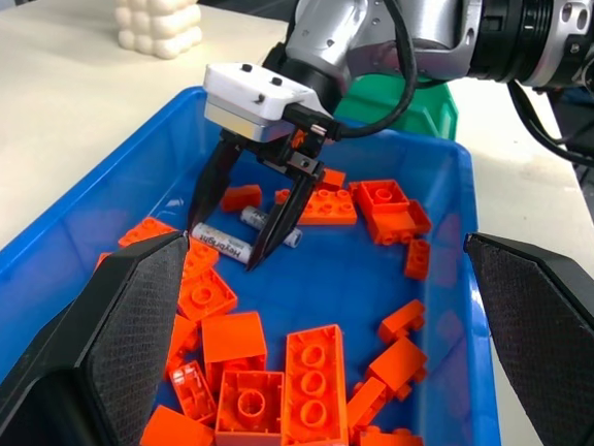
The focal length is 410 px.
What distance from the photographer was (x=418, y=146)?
12.22 inches

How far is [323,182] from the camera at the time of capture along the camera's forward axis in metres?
0.326

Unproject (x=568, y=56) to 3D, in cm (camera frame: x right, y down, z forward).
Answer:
(16.1, -9.9, 23.7)

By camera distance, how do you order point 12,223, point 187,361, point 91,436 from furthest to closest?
point 12,223
point 187,361
point 91,436

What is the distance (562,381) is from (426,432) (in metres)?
0.153

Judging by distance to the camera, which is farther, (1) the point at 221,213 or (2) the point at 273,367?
(1) the point at 221,213

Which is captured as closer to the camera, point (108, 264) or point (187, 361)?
point (108, 264)

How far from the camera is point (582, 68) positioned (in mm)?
240

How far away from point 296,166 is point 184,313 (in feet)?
0.361

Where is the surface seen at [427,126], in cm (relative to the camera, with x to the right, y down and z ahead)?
(10.3, -7.6, 31.9)

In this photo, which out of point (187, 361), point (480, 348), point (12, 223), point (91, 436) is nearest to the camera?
point (91, 436)

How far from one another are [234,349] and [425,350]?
0.108m

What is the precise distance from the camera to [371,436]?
0.192 metres

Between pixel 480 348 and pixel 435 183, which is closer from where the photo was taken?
pixel 480 348

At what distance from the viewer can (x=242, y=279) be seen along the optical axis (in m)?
0.267

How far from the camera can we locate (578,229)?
356 millimetres

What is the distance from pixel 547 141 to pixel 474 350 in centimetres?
21.5

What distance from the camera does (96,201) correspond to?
0.237 metres

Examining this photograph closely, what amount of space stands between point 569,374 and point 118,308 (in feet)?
0.240

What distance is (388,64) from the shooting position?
25.2cm

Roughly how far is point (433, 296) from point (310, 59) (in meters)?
0.165

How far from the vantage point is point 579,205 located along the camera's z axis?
38.6 centimetres

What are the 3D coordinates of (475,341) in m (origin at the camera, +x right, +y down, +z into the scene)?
(0.080, 0.053, 0.182)
